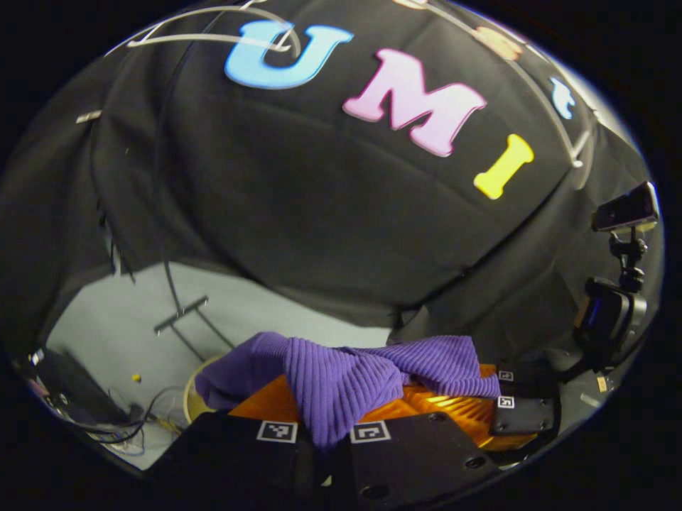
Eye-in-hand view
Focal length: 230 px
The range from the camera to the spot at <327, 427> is 65 mm.
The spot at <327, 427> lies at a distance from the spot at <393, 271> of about 776 mm.
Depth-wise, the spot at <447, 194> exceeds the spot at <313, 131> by 91 mm.
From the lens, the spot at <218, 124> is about 478 mm away.
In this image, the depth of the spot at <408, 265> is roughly 790 mm.
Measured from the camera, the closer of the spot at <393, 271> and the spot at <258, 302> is the spot at <393, 271>.
